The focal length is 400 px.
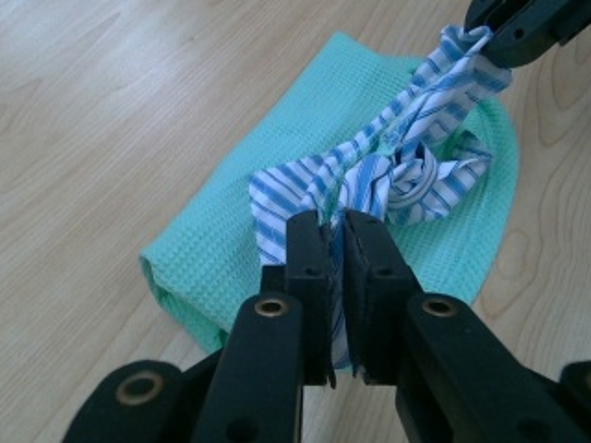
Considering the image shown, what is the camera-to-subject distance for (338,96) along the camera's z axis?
203mm

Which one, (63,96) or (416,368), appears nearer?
(416,368)

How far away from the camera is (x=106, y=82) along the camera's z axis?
0.238m

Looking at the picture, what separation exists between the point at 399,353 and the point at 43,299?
163 millimetres

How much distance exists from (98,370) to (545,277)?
0.187 metres

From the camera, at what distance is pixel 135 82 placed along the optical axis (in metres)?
0.237

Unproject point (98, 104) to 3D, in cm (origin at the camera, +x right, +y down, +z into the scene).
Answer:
(-11.4, -6.8, 23.0)

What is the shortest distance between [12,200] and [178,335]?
0.117m

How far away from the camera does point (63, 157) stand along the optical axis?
0.694ft

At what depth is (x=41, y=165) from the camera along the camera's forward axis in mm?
210

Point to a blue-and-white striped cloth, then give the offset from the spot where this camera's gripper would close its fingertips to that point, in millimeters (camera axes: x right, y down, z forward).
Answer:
(379, 170), offset (19, -24, 16)

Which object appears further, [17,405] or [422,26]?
[422,26]

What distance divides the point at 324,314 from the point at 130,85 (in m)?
0.213

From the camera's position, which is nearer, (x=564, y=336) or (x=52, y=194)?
(x=564, y=336)

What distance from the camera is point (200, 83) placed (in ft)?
0.766

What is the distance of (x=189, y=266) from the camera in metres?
0.151

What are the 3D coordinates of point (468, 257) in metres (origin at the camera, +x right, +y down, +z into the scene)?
(0.073, 0.015, 0.171)

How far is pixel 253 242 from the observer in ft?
0.525
